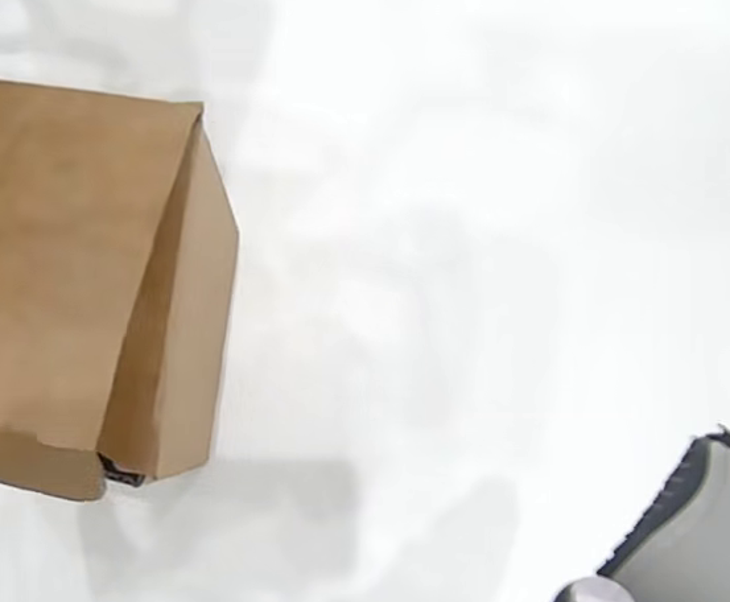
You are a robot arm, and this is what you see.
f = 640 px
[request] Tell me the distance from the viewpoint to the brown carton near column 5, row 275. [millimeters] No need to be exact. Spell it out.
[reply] one hundred seventeen millimetres
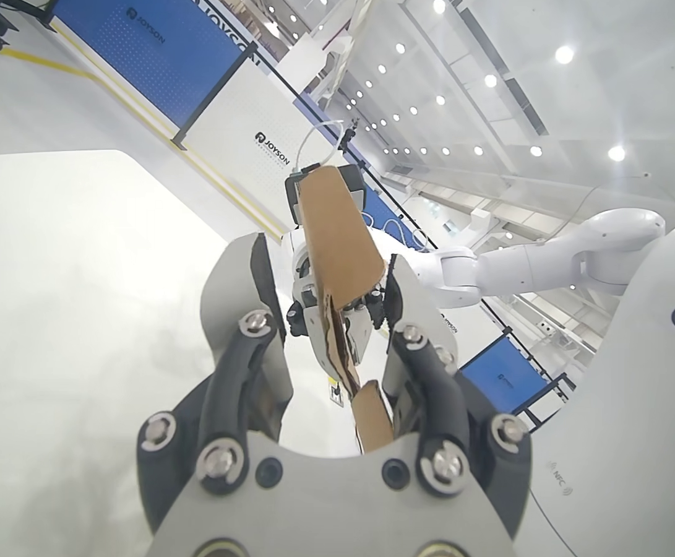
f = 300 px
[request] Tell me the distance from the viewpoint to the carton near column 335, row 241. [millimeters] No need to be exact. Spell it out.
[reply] one hundred twenty-four millimetres
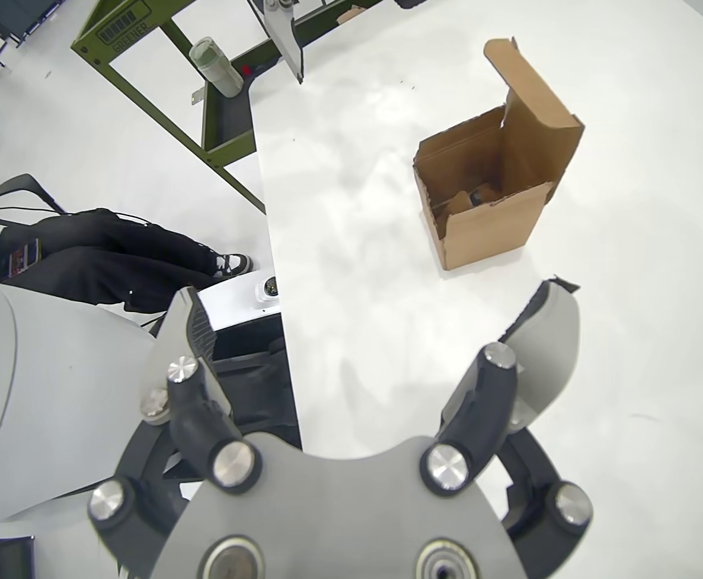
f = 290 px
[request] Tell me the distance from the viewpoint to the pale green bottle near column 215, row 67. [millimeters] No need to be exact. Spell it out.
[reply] six hundred ninety-two millimetres
